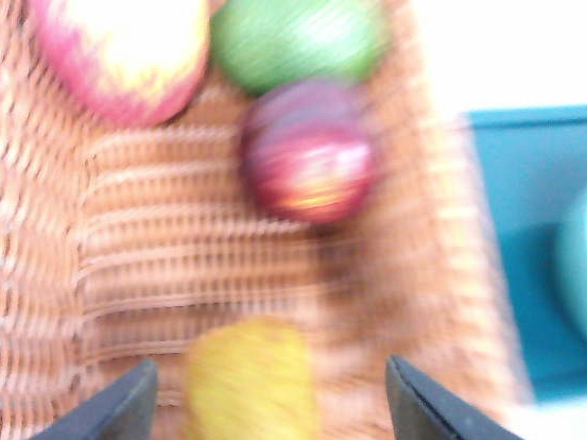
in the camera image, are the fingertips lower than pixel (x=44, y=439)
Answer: no
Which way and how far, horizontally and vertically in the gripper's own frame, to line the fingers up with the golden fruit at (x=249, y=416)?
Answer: 0.9 centimetres to the left, 3.8 centimetres down
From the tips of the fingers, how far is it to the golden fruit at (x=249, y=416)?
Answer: about 5.0 centimetres
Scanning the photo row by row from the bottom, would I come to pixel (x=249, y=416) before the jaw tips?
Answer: yes
